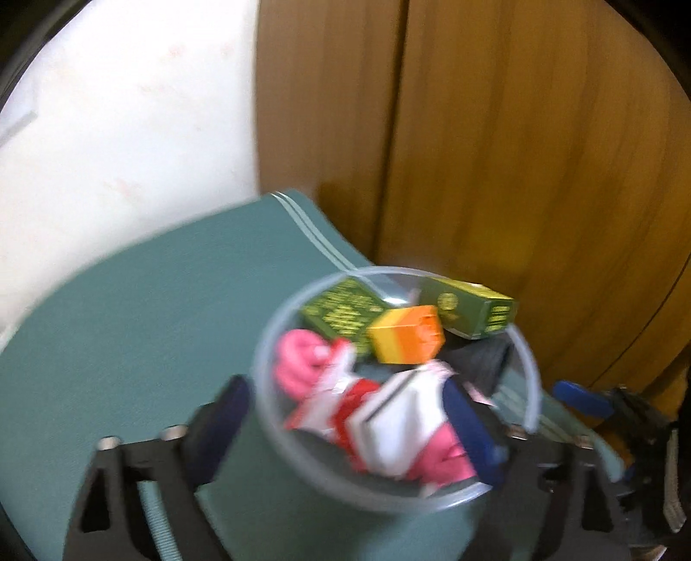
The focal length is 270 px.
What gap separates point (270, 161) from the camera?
0.444m

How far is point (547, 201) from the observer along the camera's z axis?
149 mm

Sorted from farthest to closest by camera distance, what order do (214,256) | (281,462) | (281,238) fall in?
1. (281,238)
2. (214,256)
3. (281,462)

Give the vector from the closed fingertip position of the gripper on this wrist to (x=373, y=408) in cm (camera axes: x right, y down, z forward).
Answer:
(1.5, 2.3, 0.4)

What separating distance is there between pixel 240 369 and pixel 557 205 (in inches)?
11.12

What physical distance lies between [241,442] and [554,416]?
25.3cm

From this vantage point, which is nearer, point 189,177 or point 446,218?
point 446,218

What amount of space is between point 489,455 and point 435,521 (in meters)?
0.123

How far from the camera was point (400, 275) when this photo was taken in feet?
0.797

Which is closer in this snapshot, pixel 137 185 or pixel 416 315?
pixel 416 315

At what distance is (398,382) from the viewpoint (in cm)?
14.6

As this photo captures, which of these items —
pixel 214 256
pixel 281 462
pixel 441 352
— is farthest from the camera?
pixel 214 256

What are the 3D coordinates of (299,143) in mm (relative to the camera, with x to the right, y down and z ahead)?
(-73, -243, 351)

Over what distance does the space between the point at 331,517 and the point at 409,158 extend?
1.008 feet

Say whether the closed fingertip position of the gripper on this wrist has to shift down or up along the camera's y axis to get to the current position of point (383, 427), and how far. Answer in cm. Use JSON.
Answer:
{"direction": "down", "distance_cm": 3.0}

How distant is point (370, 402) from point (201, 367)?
14.5cm

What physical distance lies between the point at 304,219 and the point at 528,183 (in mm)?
256

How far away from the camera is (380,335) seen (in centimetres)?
18.7

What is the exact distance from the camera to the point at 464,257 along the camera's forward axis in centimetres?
23.8

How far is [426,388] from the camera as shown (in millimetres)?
139

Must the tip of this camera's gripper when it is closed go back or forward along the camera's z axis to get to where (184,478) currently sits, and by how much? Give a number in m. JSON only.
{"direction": "back", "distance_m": 0.082}

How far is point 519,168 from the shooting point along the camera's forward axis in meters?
0.155

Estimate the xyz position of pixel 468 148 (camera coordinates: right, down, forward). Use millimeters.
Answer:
(103, -129, 180)

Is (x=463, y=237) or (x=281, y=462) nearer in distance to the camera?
(x=281, y=462)

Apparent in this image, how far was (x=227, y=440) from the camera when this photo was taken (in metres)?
0.082

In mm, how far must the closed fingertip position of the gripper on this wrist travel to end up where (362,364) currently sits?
71

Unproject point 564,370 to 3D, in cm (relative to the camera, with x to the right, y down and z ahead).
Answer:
(21.1, 6.7, 18.7)
